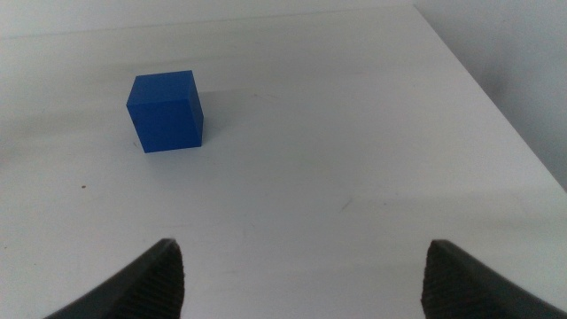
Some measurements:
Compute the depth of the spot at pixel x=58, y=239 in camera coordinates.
about 29.6 cm
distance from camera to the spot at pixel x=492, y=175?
about 31.9 cm
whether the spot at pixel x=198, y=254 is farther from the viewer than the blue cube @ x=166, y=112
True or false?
false
